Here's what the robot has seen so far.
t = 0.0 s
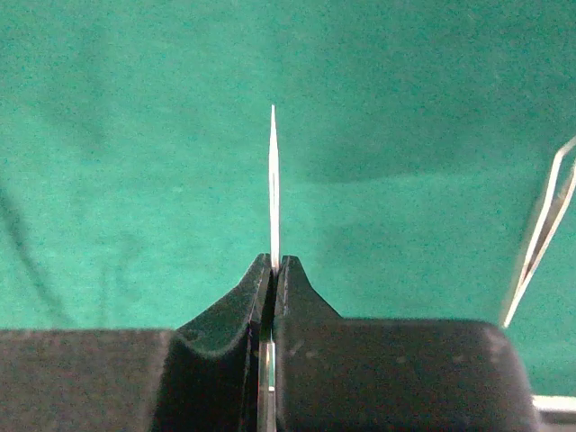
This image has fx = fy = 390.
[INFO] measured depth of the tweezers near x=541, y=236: 19cm
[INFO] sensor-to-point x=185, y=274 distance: 22cm
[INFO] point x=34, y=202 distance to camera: 19cm
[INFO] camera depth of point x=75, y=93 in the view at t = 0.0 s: 16cm
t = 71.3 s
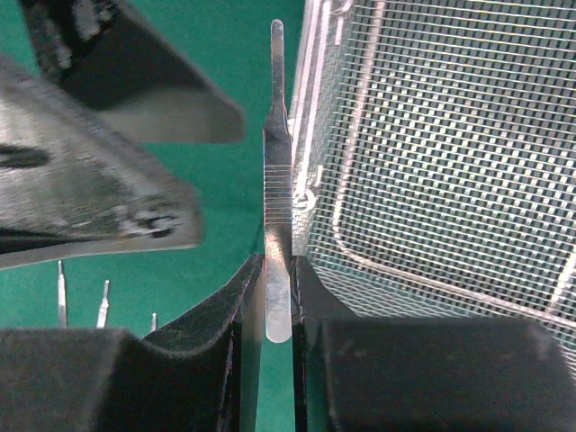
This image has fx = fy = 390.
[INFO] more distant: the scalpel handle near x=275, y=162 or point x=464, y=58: point x=464, y=58
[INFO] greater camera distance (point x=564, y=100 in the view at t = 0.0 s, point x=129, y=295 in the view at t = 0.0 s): point x=129, y=295 in the view at t = 0.0 s
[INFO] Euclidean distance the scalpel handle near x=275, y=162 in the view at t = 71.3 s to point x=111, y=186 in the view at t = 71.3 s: 6cm
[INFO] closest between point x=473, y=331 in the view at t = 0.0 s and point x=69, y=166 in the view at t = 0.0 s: point x=473, y=331 in the view at t = 0.0 s
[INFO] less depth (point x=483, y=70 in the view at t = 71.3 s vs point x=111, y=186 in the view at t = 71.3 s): point x=111, y=186 in the view at t = 71.3 s
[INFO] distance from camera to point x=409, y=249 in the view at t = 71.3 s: 28cm
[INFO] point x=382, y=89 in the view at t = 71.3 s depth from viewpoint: 26cm
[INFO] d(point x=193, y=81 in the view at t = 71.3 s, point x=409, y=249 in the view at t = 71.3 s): 20cm
